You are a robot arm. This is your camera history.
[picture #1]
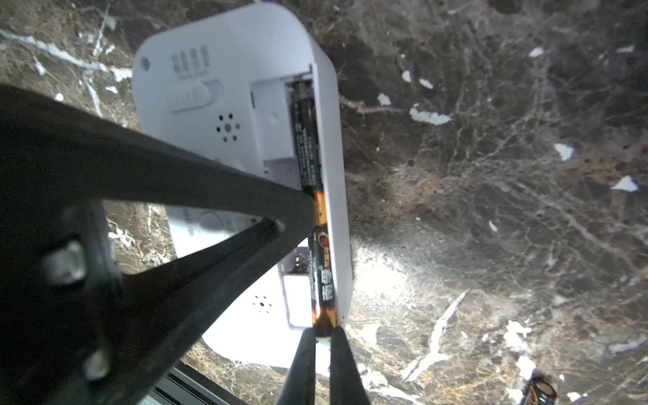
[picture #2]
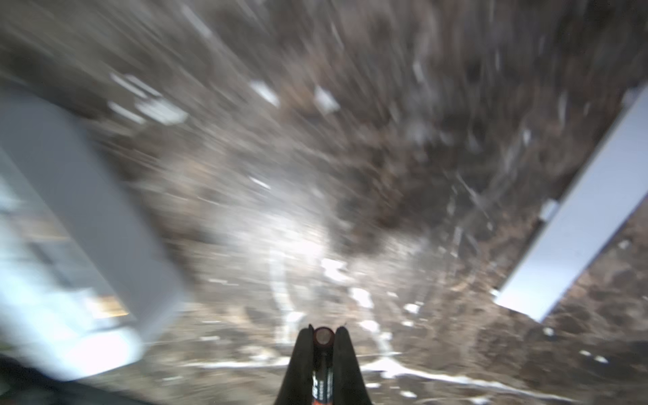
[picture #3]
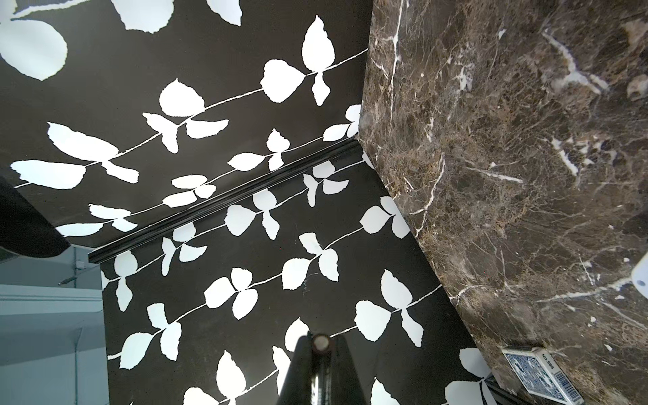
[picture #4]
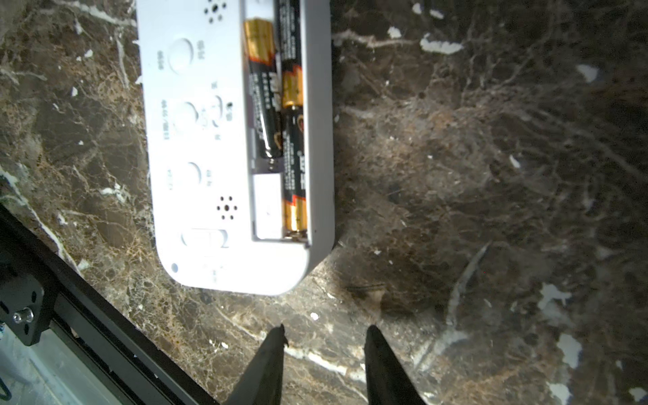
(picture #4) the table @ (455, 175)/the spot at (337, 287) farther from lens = spot at (337, 287)
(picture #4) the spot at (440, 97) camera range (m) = 0.108
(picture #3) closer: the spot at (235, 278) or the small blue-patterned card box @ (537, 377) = small blue-patterned card box @ (537, 377)
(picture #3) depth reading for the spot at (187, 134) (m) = 0.518
